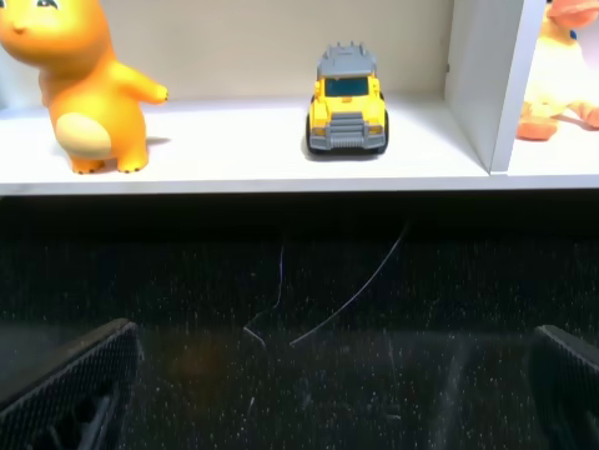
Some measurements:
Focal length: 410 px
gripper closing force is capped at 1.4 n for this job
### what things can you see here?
an orange dinosaur-like figure, a yellow toy truck, part of a duck-like toy, a white shelf, dark gripper fingers

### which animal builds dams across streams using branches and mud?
beavers build dams across streams with branches and mud.

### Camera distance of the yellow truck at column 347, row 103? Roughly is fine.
31 centimeters.

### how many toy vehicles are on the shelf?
there is one toy vehicle.

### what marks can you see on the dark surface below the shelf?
small white specks and thin scratch-like lines

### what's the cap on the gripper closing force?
1.4 n

